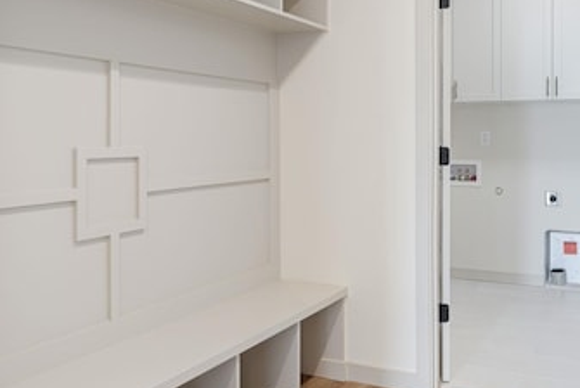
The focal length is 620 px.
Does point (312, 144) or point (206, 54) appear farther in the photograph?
point (312, 144)

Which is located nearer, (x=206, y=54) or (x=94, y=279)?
(x=94, y=279)

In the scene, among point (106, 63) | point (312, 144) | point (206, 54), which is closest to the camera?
point (106, 63)

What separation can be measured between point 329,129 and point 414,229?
2.06 ft

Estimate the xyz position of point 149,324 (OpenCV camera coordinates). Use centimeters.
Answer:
(-49, 46, 233)

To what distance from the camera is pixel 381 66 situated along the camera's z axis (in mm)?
2785

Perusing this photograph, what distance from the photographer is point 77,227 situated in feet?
6.72

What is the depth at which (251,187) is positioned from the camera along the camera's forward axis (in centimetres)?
290

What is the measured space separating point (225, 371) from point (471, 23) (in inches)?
128

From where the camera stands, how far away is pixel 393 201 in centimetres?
281

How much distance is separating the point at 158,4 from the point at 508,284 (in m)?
3.46

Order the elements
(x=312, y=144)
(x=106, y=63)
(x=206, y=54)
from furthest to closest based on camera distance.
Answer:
(x=312, y=144), (x=206, y=54), (x=106, y=63)

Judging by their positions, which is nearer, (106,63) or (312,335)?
(106,63)

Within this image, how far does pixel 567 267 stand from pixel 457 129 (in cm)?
133

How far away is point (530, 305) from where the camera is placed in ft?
13.2

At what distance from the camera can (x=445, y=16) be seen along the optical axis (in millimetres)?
2738

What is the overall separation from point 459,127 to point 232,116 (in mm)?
2606

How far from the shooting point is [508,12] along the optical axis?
13.8 ft

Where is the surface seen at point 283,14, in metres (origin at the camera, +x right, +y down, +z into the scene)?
(-0.03, -0.76, 2.56)

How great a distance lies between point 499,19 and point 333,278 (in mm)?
2454

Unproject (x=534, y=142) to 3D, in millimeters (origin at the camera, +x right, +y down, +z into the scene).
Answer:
(1837, -381, 4458)

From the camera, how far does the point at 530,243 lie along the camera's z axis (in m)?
4.53

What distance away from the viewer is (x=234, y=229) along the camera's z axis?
2786mm
